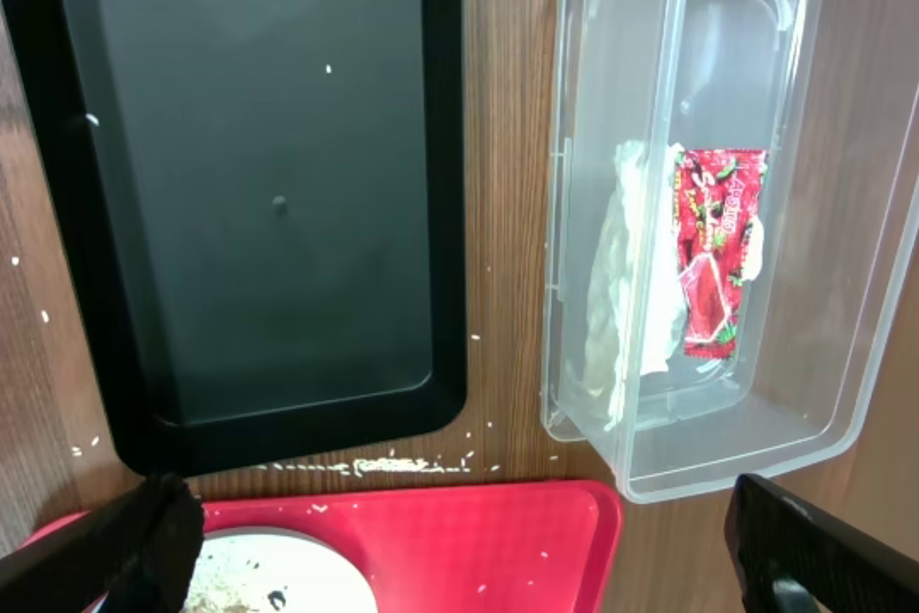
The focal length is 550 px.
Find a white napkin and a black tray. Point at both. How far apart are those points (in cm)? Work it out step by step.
White napkin: at (625, 292), depth ≈ 29.3 cm
Black tray: at (259, 222), depth ≈ 29.6 cm
Gap across the image ≈ 19.9 cm
Depth gap = 29.6 - 29.3 = 0.3 cm
Total distance = sqrt(gap across the image^2 + depth gap^2) = sqrt(19.9^2 + 0.3^2) = 19.9 cm
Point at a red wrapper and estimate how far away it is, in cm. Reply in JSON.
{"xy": [710, 247], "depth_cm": 34.4}
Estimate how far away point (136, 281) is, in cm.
28.6
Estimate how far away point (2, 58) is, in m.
0.244
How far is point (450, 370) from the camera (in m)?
0.362
